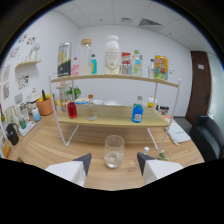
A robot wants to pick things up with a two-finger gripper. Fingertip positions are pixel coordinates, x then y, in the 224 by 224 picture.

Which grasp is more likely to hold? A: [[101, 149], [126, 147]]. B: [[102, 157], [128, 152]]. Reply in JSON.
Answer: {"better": "A", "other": "slips"}

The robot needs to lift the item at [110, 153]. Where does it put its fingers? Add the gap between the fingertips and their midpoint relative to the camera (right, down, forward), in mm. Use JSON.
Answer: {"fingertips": [[101, 146], [126, 148]], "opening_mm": 83, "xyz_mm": [7, 117, 275]}

